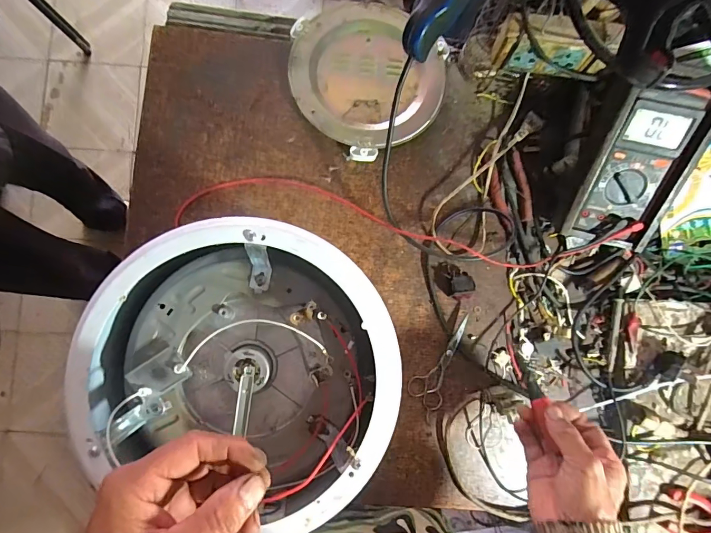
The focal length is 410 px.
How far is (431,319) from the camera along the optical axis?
1.725 ft

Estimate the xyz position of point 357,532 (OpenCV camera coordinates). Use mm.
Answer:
(1, 255, 381)

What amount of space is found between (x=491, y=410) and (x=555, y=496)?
0.492ft

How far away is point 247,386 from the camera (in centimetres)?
33.9

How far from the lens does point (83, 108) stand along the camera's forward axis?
1.23m

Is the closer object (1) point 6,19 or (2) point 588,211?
(2) point 588,211

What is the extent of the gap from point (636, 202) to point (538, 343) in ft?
0.68

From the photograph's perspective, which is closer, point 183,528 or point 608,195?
point 183,528

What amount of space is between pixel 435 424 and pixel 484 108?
424 millimetres

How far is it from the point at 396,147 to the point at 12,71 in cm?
124.0

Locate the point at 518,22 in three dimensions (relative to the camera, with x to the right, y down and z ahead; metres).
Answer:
(0.169, -0.253, 0.437)

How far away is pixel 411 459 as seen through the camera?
0.51 m

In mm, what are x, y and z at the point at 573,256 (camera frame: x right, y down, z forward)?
(291, -12, 555)

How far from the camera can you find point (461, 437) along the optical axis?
0.51m

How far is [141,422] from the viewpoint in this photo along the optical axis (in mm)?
334

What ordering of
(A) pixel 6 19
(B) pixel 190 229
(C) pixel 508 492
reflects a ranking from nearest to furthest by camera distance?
(B) pixel 190 229
(C) pixel 508 492
(A) pixel 6 19

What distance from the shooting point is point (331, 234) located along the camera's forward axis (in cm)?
52.0

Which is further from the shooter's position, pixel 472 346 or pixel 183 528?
pixel 472 346

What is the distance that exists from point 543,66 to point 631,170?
15.9 centimetres

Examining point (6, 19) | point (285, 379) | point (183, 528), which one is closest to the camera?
point (183, 528)

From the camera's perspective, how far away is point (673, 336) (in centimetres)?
52.6

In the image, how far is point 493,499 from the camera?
51.2 cm

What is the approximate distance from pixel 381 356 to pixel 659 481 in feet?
1.46
